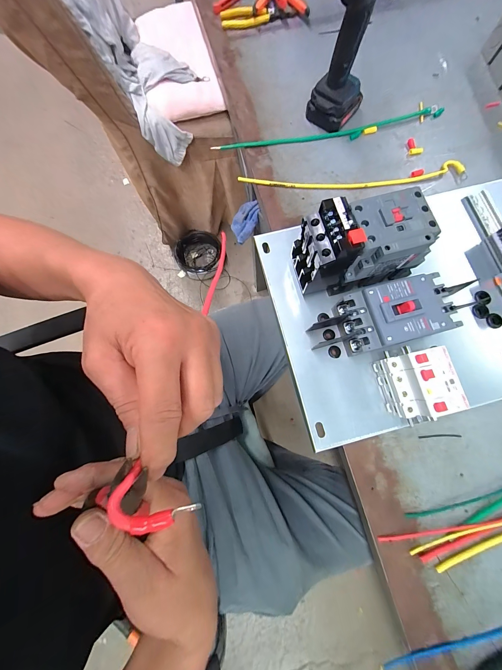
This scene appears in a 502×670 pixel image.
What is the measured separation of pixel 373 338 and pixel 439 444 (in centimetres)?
17.9

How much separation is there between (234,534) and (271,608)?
4.43 inches

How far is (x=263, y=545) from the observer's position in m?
0.403

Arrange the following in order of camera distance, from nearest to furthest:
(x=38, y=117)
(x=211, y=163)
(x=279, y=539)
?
(x=279, y=539), (x=211, y=163), (x=38, y=117)

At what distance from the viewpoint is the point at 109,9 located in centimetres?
59.7

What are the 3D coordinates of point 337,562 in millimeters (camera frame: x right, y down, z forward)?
(141, 367, 445)

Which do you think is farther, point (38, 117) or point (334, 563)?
point (38, 117)

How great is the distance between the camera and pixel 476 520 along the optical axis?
33.1 cm

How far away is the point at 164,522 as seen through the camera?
14.3cm

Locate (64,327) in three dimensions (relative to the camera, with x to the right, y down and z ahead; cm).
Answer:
(-28.5, -1.4, 40.6)

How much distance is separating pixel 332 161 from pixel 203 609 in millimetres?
595

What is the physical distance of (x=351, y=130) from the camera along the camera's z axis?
45.3cm

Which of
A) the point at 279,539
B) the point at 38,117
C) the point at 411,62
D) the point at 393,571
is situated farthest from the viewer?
the point at 38,117

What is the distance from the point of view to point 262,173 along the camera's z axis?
444 millimetres

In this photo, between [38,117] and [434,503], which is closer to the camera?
[434,503]

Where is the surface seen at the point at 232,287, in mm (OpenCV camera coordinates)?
(-74, -202, 1067)

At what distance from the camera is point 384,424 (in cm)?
35.2

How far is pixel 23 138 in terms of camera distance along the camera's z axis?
4.202 feet

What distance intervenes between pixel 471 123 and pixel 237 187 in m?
0.652

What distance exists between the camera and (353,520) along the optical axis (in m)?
0.471

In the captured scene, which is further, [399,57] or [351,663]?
[351,663]

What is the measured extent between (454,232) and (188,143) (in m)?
0.688

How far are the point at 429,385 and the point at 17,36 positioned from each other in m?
0.911
